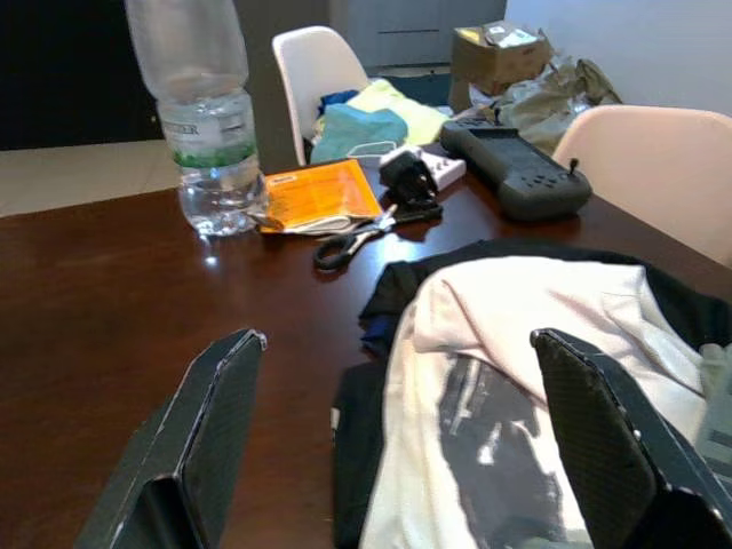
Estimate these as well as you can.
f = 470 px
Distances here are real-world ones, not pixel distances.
A straight line from the spot at pixel x=316, y=70 to the spot at pixel x=23, y=518 would be 111.6 cm long.
Seen from the camera, of the spot at pixel x=127, y=287 and the spot at pixel x=260, y=227 the further one is the spot at pixel x=260, y=227.
Between the spot at pixel x=316, y=70 and the spot at pixel x=182, y=260, the lens is nearest to the spot at pixel x=182, y=260.
